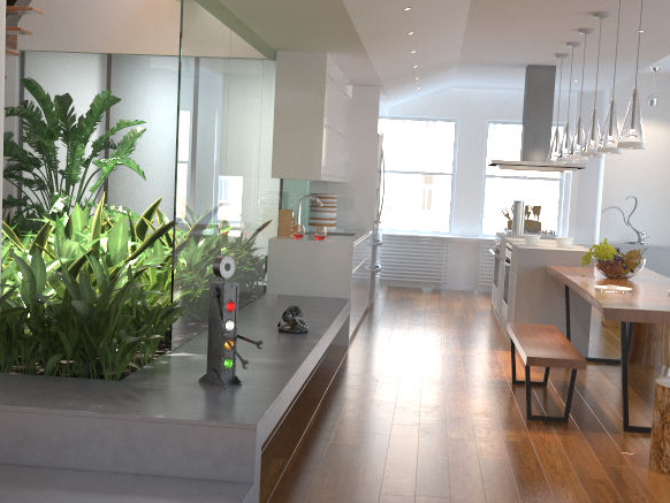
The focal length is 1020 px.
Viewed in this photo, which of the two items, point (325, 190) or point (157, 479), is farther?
point (325, 190)

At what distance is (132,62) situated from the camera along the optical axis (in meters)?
8.73

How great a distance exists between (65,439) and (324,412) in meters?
2.08

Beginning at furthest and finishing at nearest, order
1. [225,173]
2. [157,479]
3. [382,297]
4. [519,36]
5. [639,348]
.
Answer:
[382,297], [519,36], [639,348], [225,173], [157,479]

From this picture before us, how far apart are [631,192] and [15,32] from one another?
7.84m

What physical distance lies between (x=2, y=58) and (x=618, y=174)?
9059 mm

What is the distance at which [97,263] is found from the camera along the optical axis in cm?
504

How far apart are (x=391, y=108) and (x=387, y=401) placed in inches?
294

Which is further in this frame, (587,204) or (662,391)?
(587,204)

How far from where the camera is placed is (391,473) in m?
4.48

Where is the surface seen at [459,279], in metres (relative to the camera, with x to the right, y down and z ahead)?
(1.59, 0.35, 12.99)

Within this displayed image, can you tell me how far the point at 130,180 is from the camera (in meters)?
8.80

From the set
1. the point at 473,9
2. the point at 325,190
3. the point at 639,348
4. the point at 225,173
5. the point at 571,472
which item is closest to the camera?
the point at 571,472

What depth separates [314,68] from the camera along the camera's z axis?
792 centimetres

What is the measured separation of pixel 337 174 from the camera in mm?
9326

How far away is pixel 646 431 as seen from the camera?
18.1 feet

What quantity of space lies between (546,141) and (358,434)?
576 centimetres

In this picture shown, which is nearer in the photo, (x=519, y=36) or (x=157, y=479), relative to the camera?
(x=157, y=479)

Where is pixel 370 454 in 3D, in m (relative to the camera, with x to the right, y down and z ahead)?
(0.17, 0.96, 4.79)

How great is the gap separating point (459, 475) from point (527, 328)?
230 cm

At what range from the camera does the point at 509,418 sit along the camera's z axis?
5705 mm

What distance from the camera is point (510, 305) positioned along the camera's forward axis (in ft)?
27.9

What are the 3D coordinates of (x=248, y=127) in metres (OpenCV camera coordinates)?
(-0.59, -0.84, 6.96)
